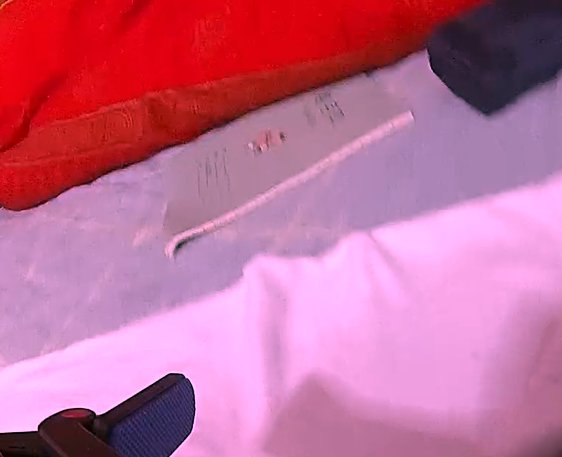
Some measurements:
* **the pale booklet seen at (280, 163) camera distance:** 14.9 in.
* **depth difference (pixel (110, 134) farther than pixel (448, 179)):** 10.1 in.
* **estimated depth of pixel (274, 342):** 8.9 in.
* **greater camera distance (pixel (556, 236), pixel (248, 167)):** Pixel (248, 167).
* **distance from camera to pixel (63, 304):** 15.7 in.
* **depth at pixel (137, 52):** 20.9 in.
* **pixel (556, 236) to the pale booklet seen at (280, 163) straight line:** 8.8 in.
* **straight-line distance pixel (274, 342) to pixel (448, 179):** 4.8 in.
